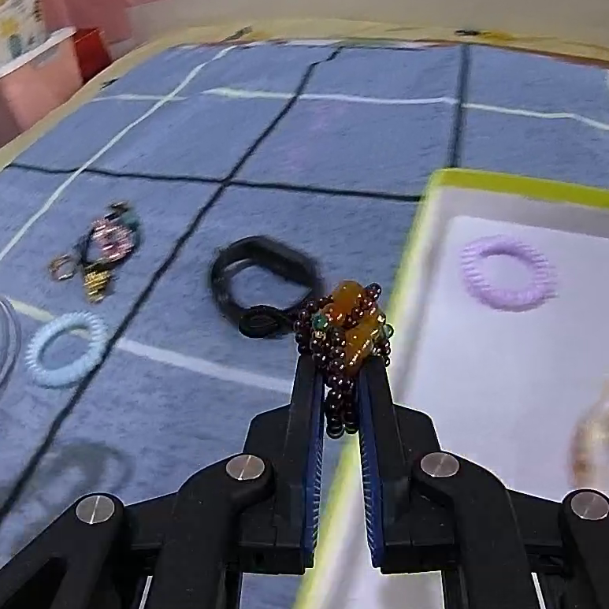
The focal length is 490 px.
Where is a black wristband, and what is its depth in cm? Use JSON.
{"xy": [261, 320], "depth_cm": 24.3}
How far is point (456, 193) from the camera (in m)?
0.29
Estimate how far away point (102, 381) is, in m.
0.23
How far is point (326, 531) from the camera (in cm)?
14.0
